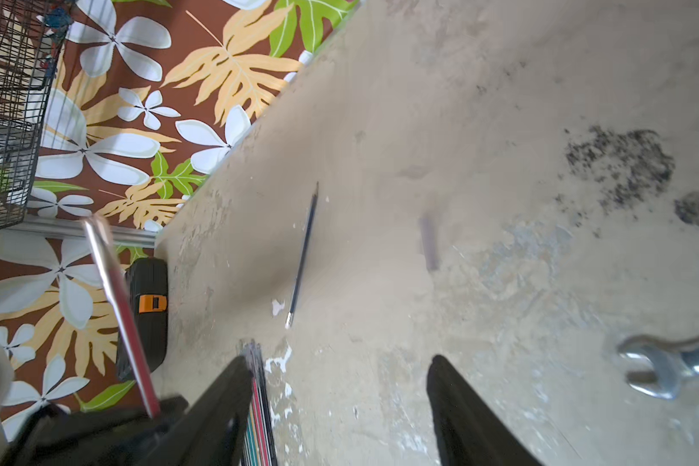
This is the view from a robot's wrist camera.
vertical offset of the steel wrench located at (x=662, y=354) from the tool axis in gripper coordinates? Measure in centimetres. down by 5.6
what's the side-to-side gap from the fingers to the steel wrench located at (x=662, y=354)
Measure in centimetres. right by 18.6
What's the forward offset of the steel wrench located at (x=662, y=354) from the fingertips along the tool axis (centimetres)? 5.2
